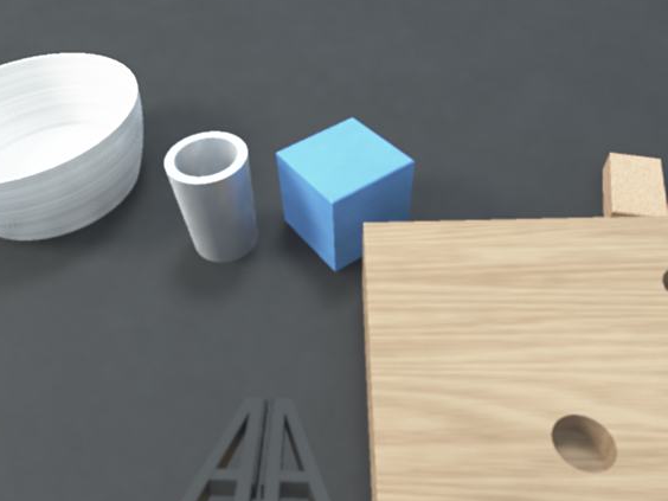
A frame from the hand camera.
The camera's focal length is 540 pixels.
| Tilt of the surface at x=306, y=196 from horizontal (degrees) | 90 |
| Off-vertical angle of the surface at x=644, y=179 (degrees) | 90 |
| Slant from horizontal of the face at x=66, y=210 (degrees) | 72 |
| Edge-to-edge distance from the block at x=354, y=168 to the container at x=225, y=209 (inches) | 0.6 |
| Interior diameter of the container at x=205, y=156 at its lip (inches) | 1.3 |
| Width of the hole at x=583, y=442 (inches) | 0.8 |
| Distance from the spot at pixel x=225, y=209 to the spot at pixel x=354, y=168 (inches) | 2.7 |
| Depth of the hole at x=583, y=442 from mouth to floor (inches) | 0.5 |
